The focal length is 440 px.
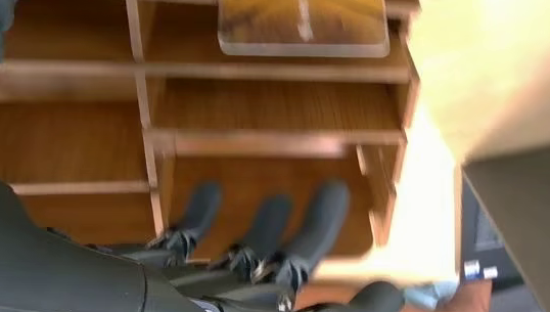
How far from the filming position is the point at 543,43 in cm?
27.5

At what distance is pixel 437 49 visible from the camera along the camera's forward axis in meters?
0.277

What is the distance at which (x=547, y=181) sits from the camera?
305mm

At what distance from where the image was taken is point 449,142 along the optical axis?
1.122 ft

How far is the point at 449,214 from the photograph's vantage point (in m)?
0.423

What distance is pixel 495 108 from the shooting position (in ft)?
1.034

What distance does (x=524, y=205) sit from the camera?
0.291 meters

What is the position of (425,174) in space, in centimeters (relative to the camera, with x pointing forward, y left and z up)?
(37.2, -12.9, -1.6)

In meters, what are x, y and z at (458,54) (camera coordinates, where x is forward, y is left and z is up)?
(0.281, -0.116, 0.064)

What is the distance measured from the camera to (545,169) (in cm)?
31.8

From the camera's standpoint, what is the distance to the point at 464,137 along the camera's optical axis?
338 millimetres

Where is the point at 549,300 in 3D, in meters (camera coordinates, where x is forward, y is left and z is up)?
(0.220, -0.143, -0.075)
